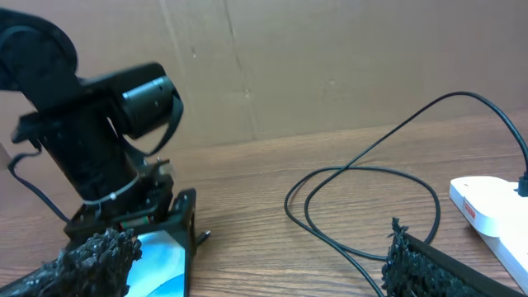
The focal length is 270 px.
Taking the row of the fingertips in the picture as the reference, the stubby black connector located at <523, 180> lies above it.
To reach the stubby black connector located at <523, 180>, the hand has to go right.
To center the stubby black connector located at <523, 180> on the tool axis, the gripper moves 263 millimeters to the right and 70 millimeters down.
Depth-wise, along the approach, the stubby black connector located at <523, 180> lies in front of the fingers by 160 millimeters.
